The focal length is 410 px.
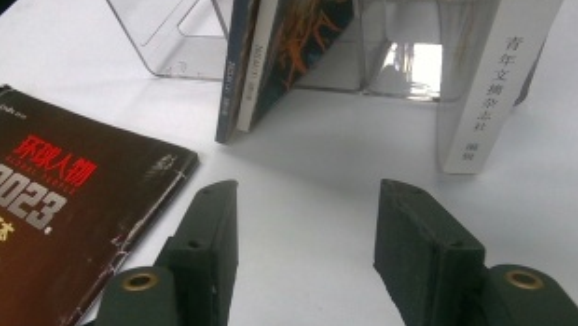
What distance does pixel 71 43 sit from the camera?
356mm

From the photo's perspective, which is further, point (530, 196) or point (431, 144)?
point (431, 144)

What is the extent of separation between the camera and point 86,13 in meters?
0.386

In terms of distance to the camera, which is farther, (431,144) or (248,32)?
(431,144)

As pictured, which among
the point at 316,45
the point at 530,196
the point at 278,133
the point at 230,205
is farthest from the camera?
the point at 316,45

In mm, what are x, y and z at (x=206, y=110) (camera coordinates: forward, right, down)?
(260, -53, -33)

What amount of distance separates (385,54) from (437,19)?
0.152ft

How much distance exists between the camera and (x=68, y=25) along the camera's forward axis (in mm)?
380

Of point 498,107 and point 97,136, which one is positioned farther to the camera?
point 97,136

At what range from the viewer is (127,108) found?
0.916ft

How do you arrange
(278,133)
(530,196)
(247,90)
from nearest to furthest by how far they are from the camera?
(530,196) < (247,90) < (278,133)

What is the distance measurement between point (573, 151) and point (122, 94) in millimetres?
274

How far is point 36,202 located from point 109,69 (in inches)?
5.07

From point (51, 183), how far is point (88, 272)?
0.077 meters

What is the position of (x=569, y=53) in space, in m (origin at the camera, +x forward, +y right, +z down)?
(0.227, 0.150, -0.059)

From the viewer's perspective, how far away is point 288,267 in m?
0.180

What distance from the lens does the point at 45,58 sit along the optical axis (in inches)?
13.79

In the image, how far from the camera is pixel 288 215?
0.198 meters

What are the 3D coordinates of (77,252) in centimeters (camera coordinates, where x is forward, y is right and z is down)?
(19.8, -10.7, 4.5)

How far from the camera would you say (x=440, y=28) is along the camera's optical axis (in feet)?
0.849

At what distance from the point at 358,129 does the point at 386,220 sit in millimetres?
133

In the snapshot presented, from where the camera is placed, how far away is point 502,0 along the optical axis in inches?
4.89

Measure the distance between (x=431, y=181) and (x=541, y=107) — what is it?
0.070 m
